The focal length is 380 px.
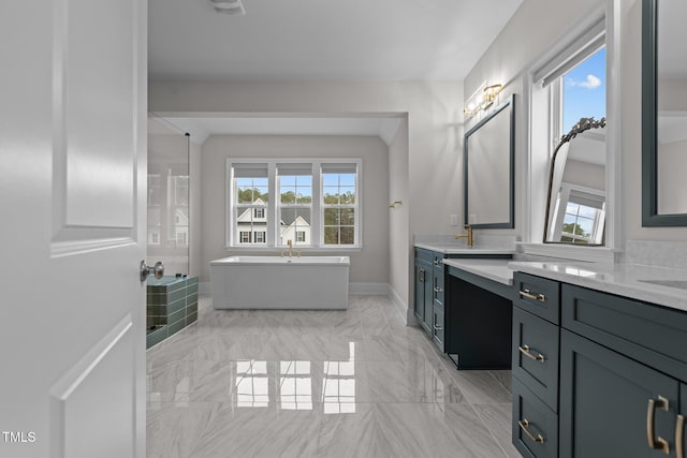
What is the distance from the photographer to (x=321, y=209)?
630cm

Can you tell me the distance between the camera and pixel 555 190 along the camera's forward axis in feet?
8.14

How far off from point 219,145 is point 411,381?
4.96 metres

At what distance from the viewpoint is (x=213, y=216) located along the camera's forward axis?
6.19 meters

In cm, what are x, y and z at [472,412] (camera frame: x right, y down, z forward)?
(75, 106, 220)

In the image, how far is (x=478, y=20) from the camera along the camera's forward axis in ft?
9.94

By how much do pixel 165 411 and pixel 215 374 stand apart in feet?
1.80

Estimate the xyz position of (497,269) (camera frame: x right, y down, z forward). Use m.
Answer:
(0.93, 0.25, 2.28)

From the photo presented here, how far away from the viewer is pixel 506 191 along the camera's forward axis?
3080mm

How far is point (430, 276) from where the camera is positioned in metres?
3.41

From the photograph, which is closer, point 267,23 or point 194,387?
point 194,387

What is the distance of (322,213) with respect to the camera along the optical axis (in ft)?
20.7

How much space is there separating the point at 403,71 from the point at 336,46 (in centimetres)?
85

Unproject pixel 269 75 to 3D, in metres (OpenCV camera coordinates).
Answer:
(-0.79, -1.65, 4.07)

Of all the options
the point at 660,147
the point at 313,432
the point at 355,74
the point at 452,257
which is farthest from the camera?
the point at 355,74

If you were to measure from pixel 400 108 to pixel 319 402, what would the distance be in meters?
3.16

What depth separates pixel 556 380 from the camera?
137cm

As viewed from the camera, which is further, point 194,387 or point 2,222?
point 194,387

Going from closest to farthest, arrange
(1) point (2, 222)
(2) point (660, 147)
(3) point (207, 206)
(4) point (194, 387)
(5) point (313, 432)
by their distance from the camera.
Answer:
1. (1) point (2, 222)
2. (2) point (660, 147)
3. (5) point (313, 432)
4. (4) point (194, 387)
5. (3) point (207, 206)

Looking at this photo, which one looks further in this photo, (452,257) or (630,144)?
(452,257)

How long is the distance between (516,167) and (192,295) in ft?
11.4

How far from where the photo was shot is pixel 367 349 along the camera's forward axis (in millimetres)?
3328

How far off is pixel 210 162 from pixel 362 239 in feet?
9.08
